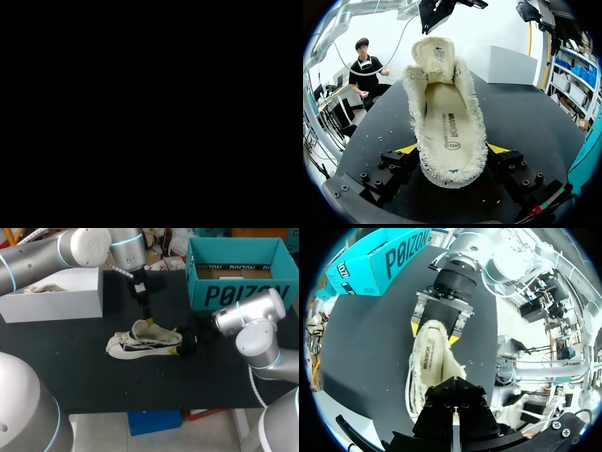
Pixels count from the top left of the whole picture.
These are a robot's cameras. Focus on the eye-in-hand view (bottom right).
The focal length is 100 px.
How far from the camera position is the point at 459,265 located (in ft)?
0.49

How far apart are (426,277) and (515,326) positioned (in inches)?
72.38

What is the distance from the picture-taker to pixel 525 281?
132.8 cm

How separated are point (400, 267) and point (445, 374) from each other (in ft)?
1.24

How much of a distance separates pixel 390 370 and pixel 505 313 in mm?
1833

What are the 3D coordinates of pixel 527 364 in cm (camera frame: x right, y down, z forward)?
(104.6, 31.1, 117.0)

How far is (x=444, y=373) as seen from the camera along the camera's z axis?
21.1 centimetres

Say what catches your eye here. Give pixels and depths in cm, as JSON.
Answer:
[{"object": "shoe", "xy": [431, 363], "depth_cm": 21.9}]

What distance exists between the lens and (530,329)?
1922 millimetres

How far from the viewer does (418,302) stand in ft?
0.62

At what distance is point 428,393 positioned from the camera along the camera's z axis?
0.277 feet

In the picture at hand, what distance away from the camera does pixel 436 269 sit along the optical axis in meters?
0.17

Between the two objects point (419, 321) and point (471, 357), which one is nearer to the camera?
point (419, 321)

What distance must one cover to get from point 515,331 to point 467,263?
179.8 centimetres

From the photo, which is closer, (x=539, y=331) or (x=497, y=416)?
(x=497, y=416)

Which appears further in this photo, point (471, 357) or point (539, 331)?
point (539, 331)

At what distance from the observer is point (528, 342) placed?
5.852 feet

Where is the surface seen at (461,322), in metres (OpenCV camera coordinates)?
(0.011, -0.049, 0.221)
